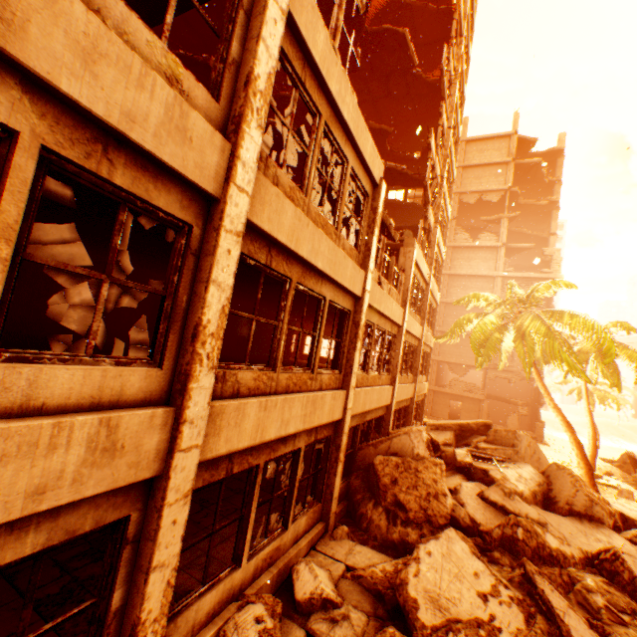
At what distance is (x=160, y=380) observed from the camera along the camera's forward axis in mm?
3303

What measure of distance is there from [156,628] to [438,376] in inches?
1519

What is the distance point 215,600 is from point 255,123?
636cm

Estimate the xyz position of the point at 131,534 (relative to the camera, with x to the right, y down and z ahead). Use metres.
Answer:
(-1.87, 2.17, 3.19)

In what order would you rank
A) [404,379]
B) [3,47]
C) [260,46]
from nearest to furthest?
1. [3,47]
2. [260,46]
3. [404,379]

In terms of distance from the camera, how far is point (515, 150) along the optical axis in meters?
33.5

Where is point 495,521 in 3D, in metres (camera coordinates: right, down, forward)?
(4.29, 4.92, 7.74)

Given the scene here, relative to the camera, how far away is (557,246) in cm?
7044

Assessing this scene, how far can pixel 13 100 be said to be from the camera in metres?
2.10

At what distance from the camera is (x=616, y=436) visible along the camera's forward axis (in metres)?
55.2

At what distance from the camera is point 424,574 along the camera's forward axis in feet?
17.7

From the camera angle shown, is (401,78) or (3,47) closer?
(3,47)

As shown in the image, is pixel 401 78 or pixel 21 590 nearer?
pixel 21 590

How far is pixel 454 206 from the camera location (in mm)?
35219

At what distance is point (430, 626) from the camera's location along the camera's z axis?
4.71m

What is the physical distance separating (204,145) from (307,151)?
2596mm

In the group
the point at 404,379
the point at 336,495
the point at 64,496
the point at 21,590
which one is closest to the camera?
the point at 64,496

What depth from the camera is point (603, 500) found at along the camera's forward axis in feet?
30.1

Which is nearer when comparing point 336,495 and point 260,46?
point 260,46

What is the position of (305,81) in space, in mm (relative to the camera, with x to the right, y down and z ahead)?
(-214, -3776, 5066)

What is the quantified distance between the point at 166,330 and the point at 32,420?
131cm

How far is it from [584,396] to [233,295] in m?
25.0

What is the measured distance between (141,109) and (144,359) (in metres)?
2.27
